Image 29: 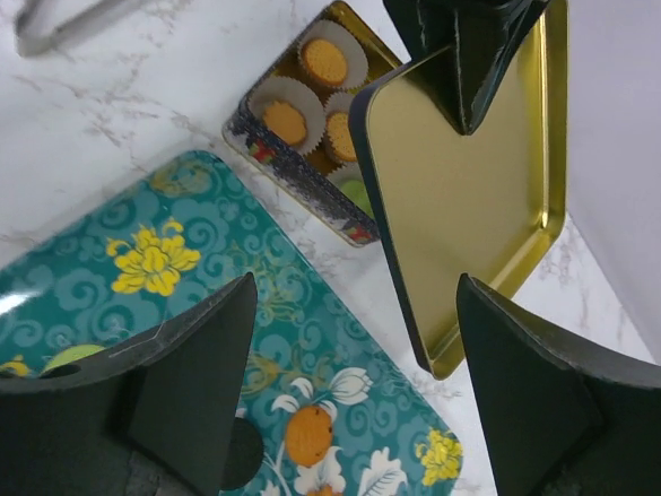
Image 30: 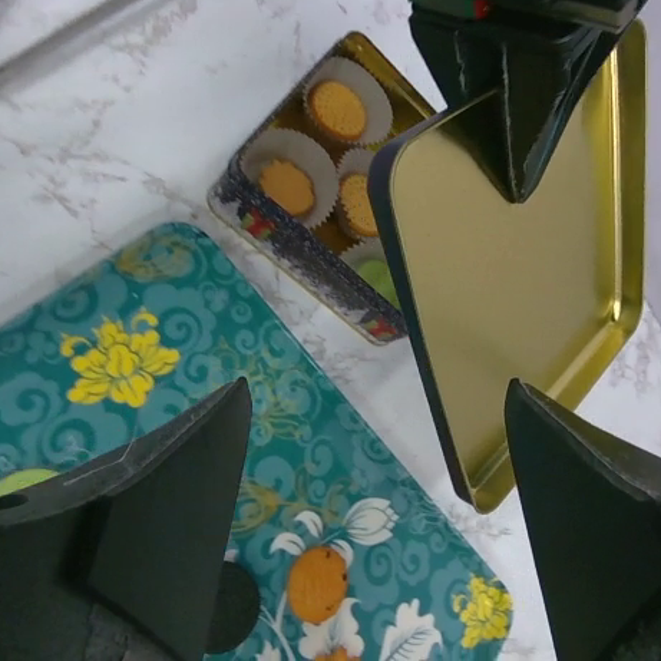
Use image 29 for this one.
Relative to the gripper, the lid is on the right.
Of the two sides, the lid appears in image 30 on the right.
